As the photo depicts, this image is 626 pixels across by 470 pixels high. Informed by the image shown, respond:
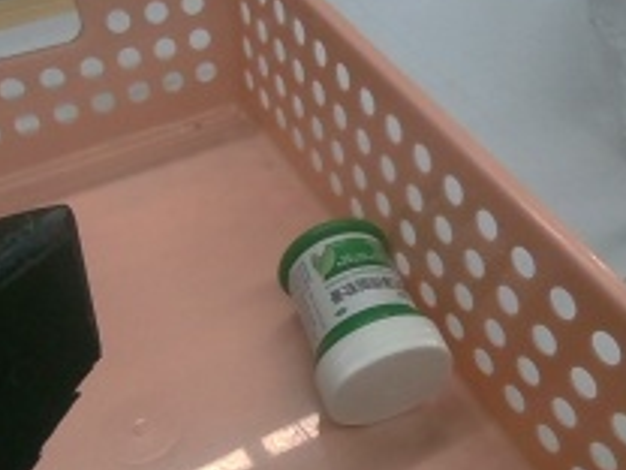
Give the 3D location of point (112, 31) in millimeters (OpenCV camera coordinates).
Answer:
(-76, -78, 267)

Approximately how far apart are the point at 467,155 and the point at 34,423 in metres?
0.127

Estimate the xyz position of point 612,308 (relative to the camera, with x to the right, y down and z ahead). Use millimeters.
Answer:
(67, 16, 140)

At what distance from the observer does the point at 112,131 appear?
0.956 ft

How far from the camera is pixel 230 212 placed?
27.0 centimetres

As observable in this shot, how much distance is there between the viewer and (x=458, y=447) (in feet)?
0.655

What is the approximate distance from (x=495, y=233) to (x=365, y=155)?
0.210 ft

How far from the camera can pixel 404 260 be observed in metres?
0.221

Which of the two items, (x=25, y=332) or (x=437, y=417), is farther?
(x=437, y=417)

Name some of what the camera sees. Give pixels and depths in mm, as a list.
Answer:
- jar [365,320]: 187 mm
- basket wall [531,281]: 163 mm

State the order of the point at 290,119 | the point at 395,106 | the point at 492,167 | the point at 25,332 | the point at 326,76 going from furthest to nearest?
the point at 290,119
the point at 326,76
the point at 395,106
the point at 492,167
the point at 25,332

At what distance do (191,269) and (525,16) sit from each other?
24.2cm

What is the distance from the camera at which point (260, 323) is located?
0.234 meters

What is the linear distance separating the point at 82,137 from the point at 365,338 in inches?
6.55

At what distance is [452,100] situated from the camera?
316 mm

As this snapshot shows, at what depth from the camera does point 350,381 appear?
18.3 cm

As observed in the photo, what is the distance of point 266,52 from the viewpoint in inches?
10.46

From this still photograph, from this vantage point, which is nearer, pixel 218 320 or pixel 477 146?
pixel 477 146
